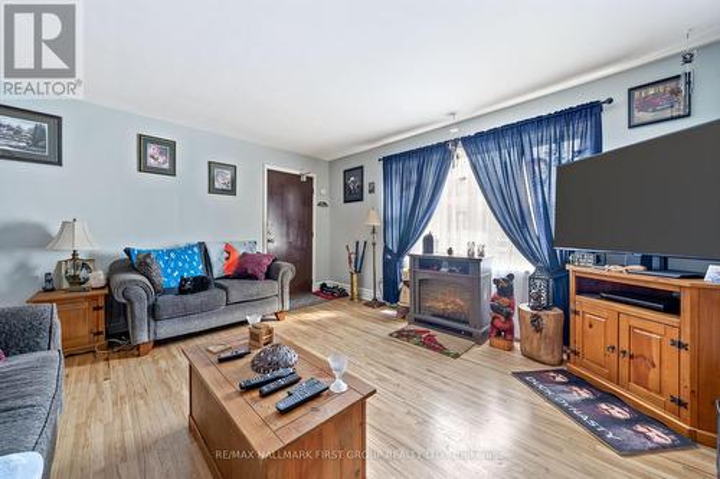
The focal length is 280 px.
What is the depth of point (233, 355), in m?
1.477
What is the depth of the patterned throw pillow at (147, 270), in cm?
262.9
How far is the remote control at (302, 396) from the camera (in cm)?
109.8
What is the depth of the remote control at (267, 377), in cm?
122.9
